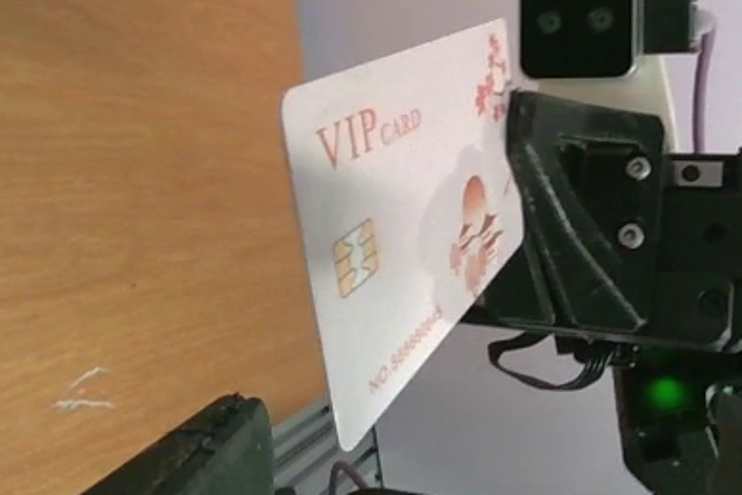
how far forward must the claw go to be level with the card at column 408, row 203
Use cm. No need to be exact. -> 4 centimeters.
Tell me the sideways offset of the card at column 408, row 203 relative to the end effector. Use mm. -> 14 millimeters left.
